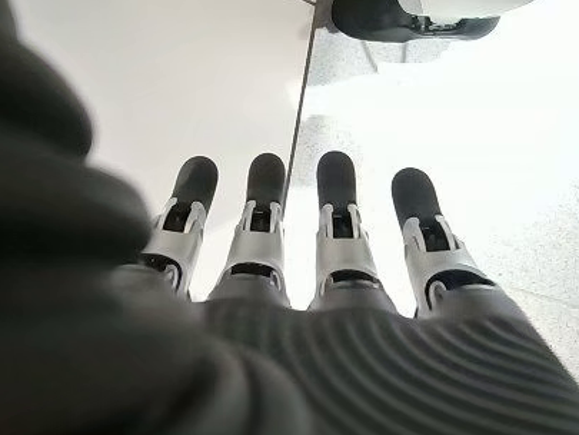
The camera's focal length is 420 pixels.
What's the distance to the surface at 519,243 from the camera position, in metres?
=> 0.549 m
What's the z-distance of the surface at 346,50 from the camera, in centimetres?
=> 54.4 cm
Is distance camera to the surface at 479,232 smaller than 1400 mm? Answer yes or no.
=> yes
